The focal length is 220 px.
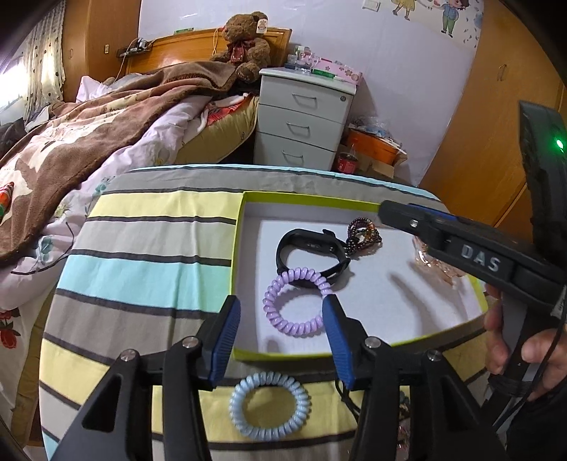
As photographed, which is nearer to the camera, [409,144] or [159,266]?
[159,266]

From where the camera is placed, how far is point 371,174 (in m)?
1.057

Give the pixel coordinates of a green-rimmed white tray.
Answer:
[245, 213]

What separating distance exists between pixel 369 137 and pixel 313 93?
1.388 feet

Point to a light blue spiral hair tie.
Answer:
(269, 406)

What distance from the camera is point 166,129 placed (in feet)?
1.510

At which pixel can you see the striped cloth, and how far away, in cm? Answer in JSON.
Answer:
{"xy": [149, 248], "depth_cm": 18.4}

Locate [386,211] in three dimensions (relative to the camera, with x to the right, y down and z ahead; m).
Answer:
(0.077, -0.023, 0.145)

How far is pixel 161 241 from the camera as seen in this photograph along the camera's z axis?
0.191 metres

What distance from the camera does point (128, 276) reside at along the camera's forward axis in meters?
0.161

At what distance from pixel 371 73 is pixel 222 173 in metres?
1.200

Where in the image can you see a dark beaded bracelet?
[365, 236]

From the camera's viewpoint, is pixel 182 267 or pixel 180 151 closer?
pixel 182 267

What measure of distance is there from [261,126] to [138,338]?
0.959 meters

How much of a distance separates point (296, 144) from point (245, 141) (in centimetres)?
25.4

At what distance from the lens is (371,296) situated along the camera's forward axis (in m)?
0.186

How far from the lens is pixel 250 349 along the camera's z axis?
0.471 ft

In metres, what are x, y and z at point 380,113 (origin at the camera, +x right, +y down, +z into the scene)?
(0.585, -0.764, 1.014)

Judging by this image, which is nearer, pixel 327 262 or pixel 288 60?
pixel 327 262

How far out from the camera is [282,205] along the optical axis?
0.220 meters

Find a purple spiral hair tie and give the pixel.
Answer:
(294,301)

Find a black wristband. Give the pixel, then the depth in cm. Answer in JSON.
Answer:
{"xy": [308, 252], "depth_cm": 20.7}

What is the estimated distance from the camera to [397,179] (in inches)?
49.99
